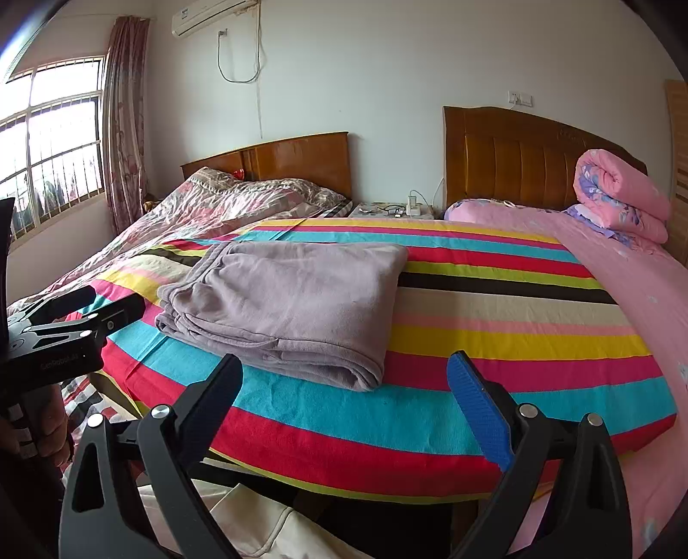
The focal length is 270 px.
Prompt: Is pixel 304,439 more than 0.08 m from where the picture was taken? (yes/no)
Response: Yes

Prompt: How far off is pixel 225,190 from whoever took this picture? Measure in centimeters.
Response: The camera is 165.0 cm from pixel 225,190.

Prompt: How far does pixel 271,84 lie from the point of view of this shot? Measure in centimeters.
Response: Its depth is about 147.0 cm.

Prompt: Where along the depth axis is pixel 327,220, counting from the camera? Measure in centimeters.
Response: About 68.8 cm.

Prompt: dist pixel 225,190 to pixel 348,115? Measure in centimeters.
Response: Around 98.9 cm, point to point.

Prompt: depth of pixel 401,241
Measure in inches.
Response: Close to 21.0 in.

